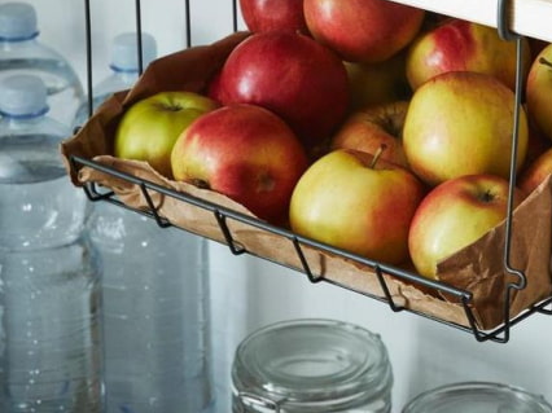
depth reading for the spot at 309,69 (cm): 156
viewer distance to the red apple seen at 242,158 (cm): 149
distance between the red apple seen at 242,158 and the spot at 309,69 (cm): 9
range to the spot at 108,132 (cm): 158
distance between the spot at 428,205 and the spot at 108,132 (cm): 26
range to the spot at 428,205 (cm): 143
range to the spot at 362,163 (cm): 147
